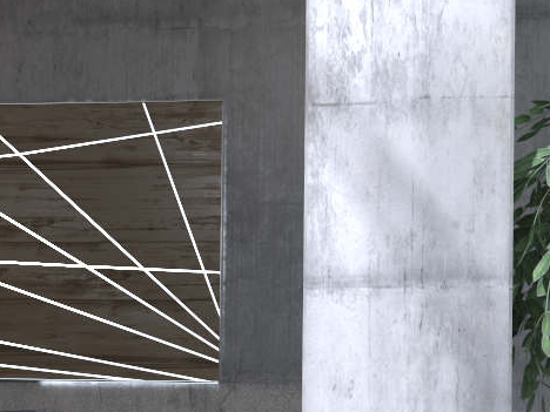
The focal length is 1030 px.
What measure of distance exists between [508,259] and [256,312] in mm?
3637

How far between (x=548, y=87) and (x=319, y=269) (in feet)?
12.0

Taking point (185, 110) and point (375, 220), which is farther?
point (185, 110)

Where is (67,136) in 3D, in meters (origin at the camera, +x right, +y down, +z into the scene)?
(-1.13, -0.36, 5.84)

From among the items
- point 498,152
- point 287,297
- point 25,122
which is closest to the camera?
point 498,152

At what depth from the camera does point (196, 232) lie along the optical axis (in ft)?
18.4

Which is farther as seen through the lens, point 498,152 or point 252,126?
point 252,126

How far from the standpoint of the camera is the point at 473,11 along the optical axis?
203cm

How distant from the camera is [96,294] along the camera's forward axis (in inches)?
223

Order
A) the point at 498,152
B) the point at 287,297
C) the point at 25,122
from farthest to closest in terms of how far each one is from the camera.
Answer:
1. the point at 25,122
2. the point at 287,297
3. the point at 498,152

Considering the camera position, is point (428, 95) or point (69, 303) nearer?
point (428, 95)

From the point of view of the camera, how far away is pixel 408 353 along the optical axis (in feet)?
6.44

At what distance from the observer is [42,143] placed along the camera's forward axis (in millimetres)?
5864

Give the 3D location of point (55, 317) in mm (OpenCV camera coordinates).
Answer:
(-1186, 611, 5669)

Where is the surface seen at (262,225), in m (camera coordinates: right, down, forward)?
(-0.06, 0.11, 5.57)

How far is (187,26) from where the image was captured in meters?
5.82

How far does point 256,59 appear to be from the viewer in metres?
5.71

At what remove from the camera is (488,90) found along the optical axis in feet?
6.57

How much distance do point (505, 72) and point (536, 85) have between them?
11.5ft

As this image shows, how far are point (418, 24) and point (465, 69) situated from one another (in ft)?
0.43

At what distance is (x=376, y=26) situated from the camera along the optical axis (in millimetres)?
2067

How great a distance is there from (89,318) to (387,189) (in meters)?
3.87

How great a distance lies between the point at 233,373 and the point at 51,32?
215cm
